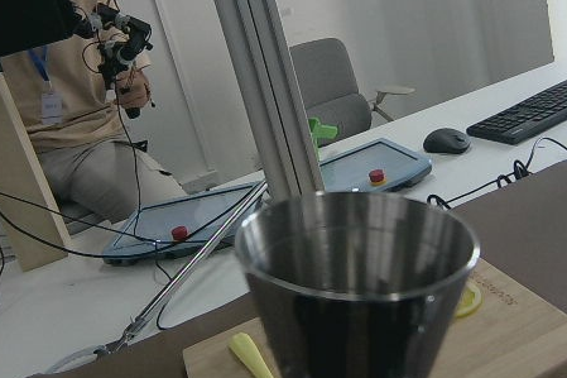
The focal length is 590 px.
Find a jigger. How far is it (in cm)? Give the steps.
Location: (335, 297)
Edges: (258, 308), (453, 308)
Size in the image = 453 − 258 = 195 px
Actual size ≈ 7.0 cm
Depth = focal length × actual size ÷ size in the image = 590 × 7.0 ÷ 195 = 21.2 cm
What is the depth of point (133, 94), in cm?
136.8
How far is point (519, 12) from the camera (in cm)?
245.5
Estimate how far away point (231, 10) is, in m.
0.620
